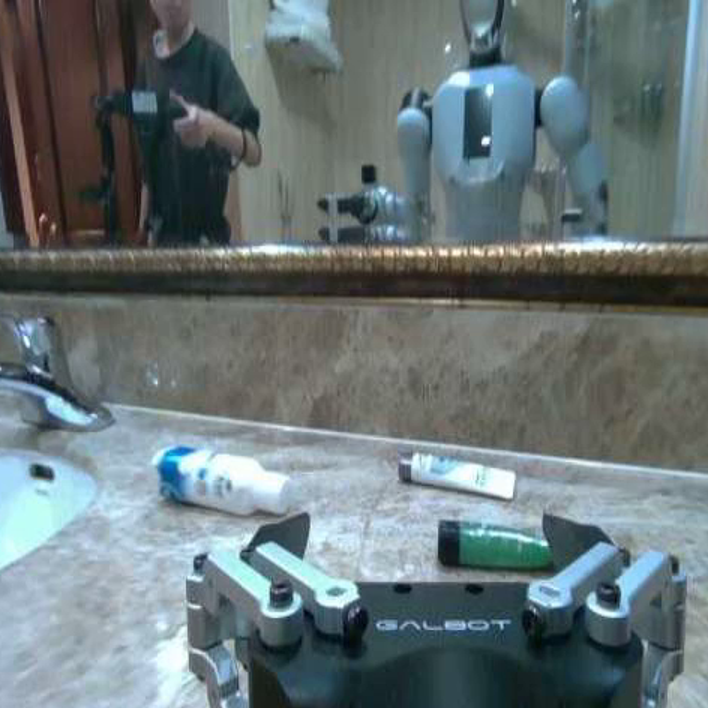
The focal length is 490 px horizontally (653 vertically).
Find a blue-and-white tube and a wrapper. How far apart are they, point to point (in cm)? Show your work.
Blue-and-white tube: pixel (222, 480), depth ≈ 45.4 cm
Wrapper: pixel (458, 474), depth ≈ 47.5 cm
Offset in the image plane ≈ 22.1 cm
Depth offset = 47.5 - 45.4 = 2.1 cm
Distance = √(offset in the image plane² + depth offset²) = √(22.1² + 2.1²) = 22.2 cm
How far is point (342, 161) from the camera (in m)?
2.652
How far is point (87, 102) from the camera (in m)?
2.007
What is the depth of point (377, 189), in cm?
123.8
